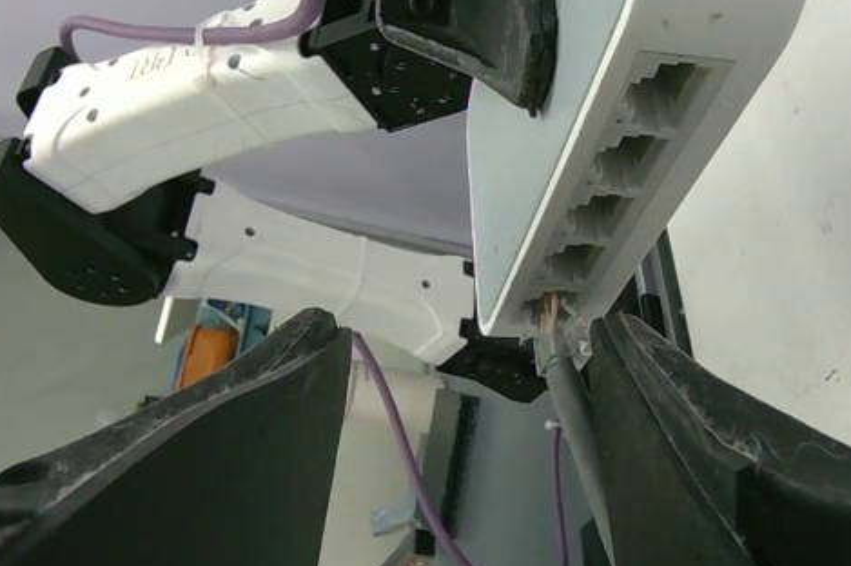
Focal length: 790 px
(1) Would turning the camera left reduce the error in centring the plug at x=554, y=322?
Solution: no
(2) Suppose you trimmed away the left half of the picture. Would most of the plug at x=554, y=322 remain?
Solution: yes
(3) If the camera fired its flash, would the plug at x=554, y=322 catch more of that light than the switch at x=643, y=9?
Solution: no
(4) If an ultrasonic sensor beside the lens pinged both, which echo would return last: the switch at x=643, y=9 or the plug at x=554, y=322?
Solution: the plug
